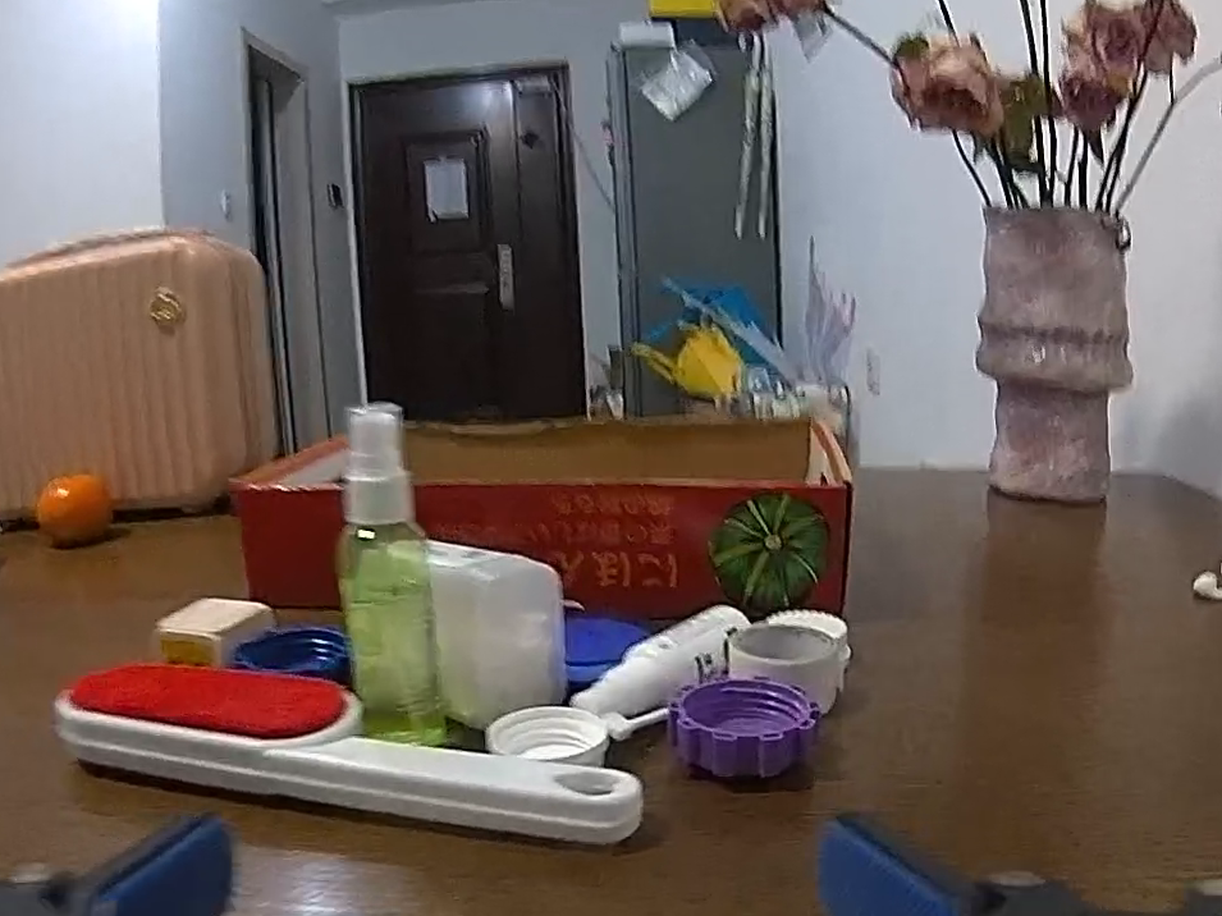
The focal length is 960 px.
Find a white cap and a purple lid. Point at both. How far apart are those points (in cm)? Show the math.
White cap: at (375, 477), depth ≈ 33.0 cm
Purple lid: at (731, 726), depth ≈ 32.4 cm
Offset across the image ≈ 15.1 cm
Depth offset = 33.0 − 32.4 = 0.6 cm
Total distance = √(offset across the image² + depth offset²) = √(15.1² + 0.6²) = 15.1 cm
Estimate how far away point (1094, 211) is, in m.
0.61
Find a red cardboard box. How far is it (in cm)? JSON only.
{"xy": [659, 518], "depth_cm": 46.8}
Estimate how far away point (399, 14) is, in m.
4.40
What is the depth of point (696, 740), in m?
0.32
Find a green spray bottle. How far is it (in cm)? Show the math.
Location: (383, 553)
Edge pixels: (340, 582), (427, 571)
Apparent span = √((427 − 340)² + (582 − 571)²) = 88 px
Actual span ≈ 3.2 cm
Distance = focal length × actual span ÷ apparent span = 960 × 3.2 ÷ 88 = 34.9 cm
